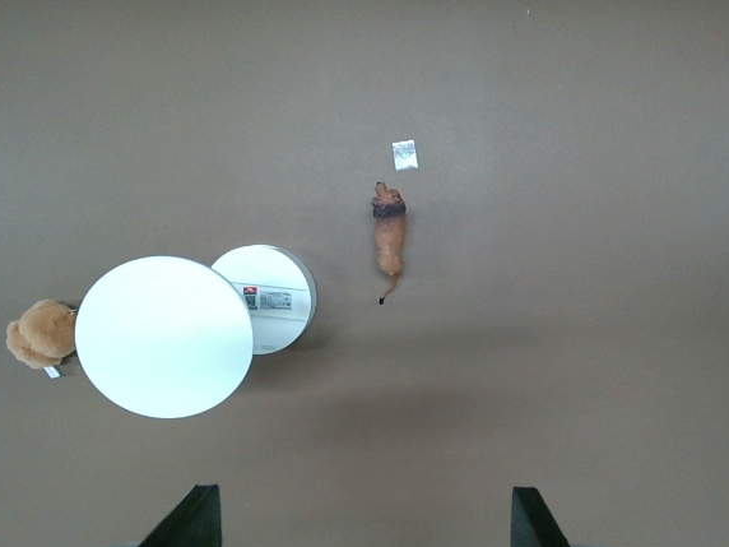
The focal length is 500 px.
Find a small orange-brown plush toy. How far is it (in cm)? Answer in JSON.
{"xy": [42, 337], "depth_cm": 52.0}
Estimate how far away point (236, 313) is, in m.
0.347
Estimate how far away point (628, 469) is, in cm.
59.7
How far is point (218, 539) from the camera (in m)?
0.149
